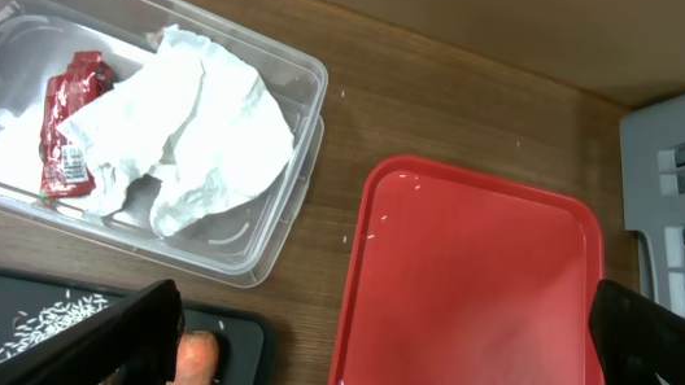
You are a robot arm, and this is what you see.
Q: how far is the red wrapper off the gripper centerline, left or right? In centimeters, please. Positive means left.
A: 26.7
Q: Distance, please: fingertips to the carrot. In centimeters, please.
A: 30.4
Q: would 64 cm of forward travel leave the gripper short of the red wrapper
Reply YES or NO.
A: NO
